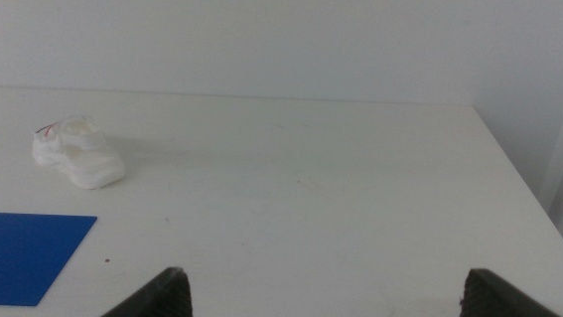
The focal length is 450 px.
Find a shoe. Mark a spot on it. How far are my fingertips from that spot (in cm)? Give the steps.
Where the fingertips would meet: at (330, 296), depth ≈ 11.9 cm
Shoe: at (78, 157), depth ≈ 43.8 cm
Ahead = object depth − fingertip depth = 43.8 − 11.9 = 31.9 cm
Right of the fingertips ≈ -22.6 cm
Down from the fingertips ≈ -5.0 cm
Total distance = √(ahead² + right² + down²) = √(31.9² + (-22.6)² + (-5.0)²) = 39.4 cm
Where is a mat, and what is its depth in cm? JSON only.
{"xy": [32, 258], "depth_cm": 34.3}
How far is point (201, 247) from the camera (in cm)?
36.4
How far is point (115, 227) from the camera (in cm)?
37.7
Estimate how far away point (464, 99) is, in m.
0.64
